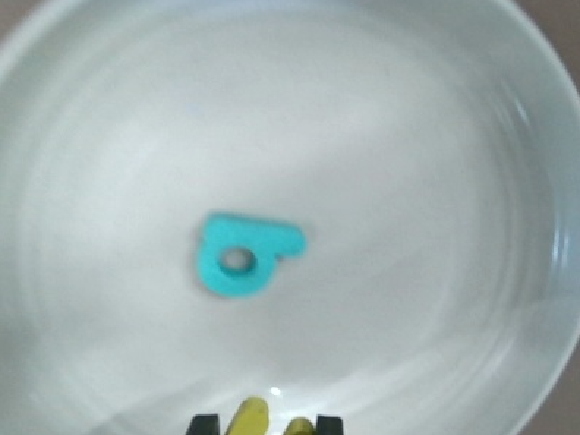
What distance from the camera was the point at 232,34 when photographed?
0.16m

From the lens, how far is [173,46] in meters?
0.16

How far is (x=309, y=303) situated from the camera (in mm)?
190

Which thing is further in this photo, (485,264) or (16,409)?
(485,264)

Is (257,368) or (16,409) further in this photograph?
(257,368)

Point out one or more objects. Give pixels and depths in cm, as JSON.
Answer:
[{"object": "beige plate", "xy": [27, 113], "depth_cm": 14.7}]

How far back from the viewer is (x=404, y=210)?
185mm

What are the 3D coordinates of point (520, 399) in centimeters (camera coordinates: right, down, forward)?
(8.4, 6.6, 19.9)

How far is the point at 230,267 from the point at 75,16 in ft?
0.27

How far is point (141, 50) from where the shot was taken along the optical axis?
15.3 cm

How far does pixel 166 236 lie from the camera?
0.17 meters

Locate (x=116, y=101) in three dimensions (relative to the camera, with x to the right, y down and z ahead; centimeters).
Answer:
(-4.8, -3.2, 15.9)

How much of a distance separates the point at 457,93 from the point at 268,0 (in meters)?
0.06

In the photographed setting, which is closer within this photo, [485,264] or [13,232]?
[13,232]

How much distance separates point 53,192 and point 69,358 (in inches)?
2.10

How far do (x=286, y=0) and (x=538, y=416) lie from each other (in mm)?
188

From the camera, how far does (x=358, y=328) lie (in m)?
0.20

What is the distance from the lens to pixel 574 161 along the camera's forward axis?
6.80 inches
